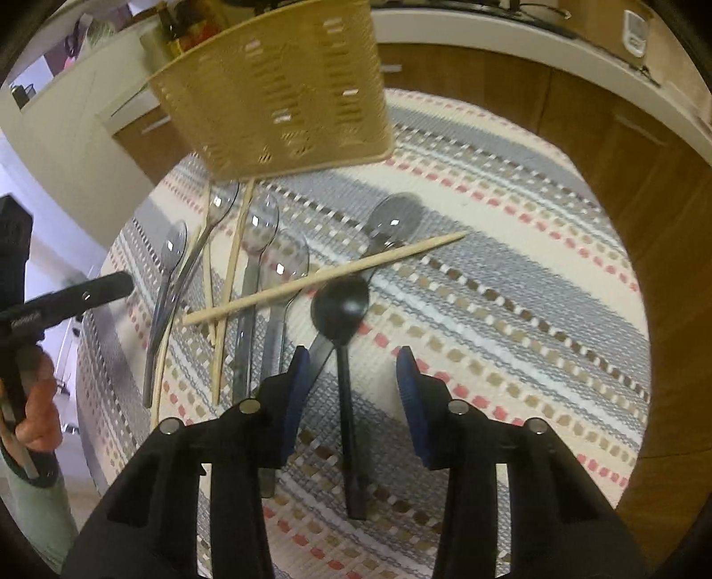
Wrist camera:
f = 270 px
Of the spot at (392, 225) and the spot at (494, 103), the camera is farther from the spot at (494, 103).
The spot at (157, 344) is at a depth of 18.2 centimeters.
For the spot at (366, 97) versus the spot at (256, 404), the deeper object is the spot at (366, 97).
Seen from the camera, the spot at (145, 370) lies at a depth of 17.3 centimeters.
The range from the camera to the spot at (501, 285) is 14.9 centimeters.
